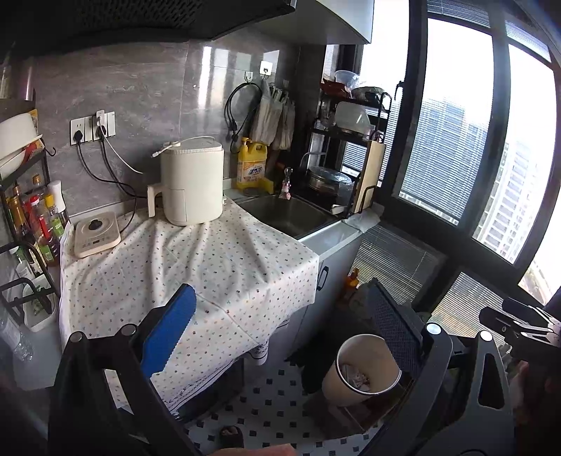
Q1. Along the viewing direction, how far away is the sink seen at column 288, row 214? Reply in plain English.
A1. In this image, the depth of the sink seen at column 288, row 214 is roughly 1010 millimeters.

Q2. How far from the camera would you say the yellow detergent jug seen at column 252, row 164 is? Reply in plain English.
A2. Judging by eye, the yellow detergent jug seen at column 252, row 164 is 944 millimeters from the camera.

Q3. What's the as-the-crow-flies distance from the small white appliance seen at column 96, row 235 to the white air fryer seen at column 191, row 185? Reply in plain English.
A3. The small white appliance seen at column 96, row 235 and the white air fryer seen at column 191, row 185 are 360 millimeters apart.

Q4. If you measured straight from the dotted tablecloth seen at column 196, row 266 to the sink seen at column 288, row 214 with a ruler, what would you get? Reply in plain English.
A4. The actual distance between the dotted tablecloth seen at column 196, row 266 and the sink seen at column 288, row 214 is close to 578 millimeters.

